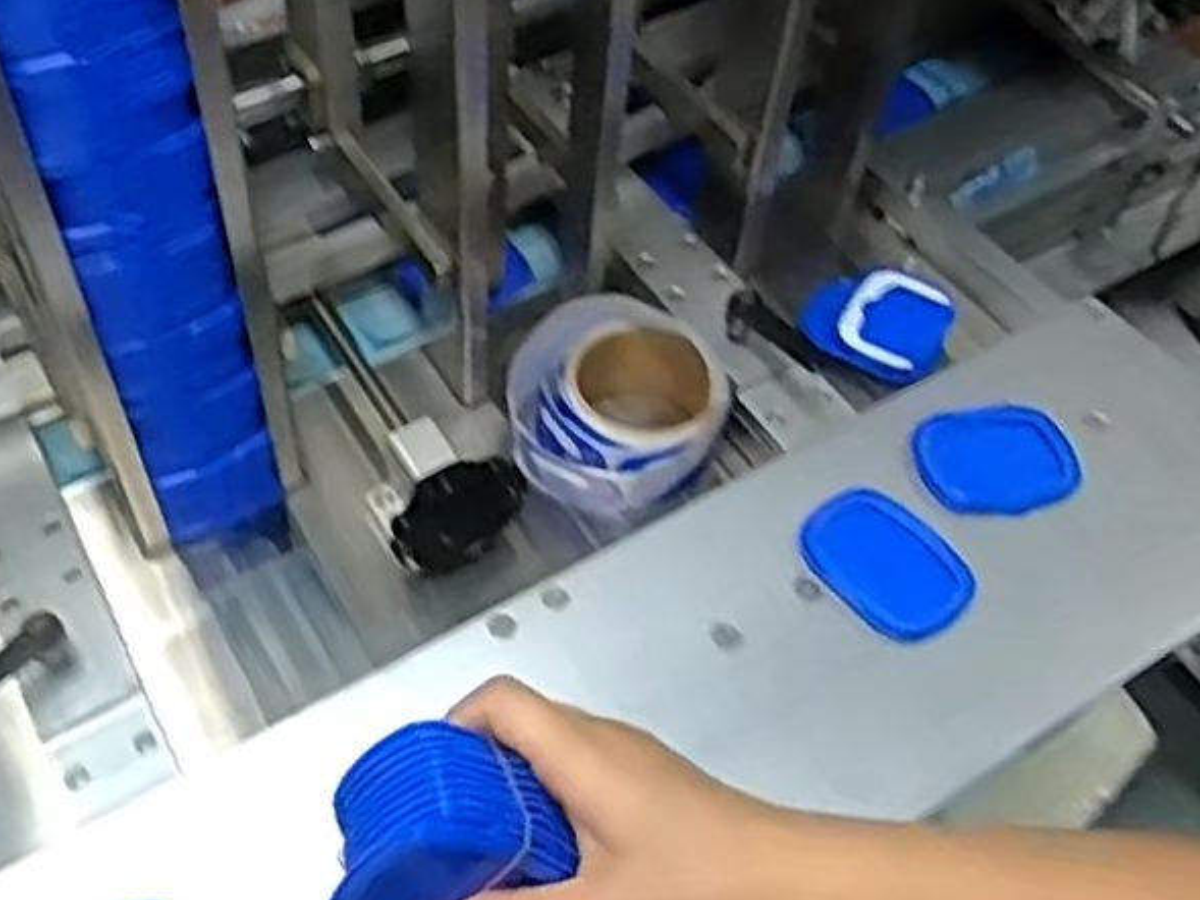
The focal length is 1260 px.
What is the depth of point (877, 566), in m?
0.625
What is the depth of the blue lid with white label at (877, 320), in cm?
79.6
